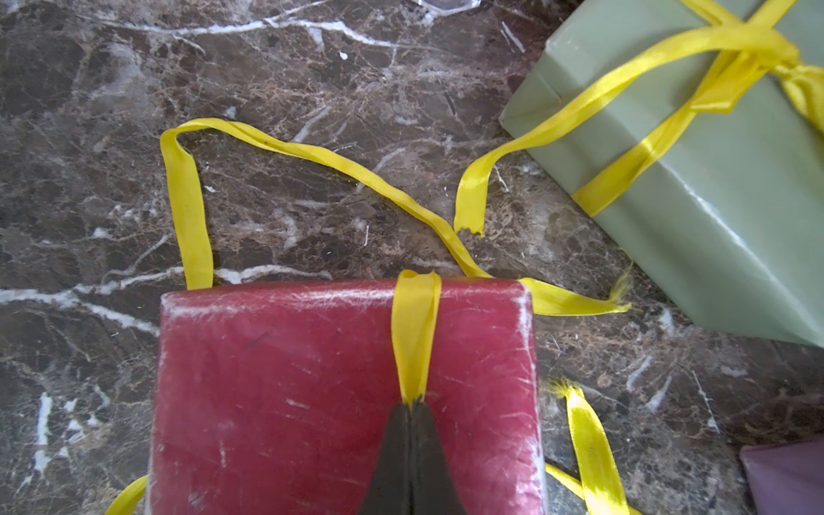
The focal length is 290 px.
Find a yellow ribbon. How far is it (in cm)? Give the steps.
Location: (415, 322)
Opposite edges: (391, 334), (432, 340)
Span in pixels = sqrt((432 - 391)**2 + (340 - 334)**2) = 41 px
Real span ~ 1.4 cm
Distance from the camera = focal length * real span / span in pixels = 290 * 1.4 / 41 = 9.9 cm
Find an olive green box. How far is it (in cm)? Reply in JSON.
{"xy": [714, 178], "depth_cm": 12.1}
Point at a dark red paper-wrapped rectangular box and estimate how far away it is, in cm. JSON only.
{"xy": [290, 379], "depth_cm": 9.5}
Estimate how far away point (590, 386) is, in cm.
17.1
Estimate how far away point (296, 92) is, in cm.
19.3
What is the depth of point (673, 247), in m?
0.143
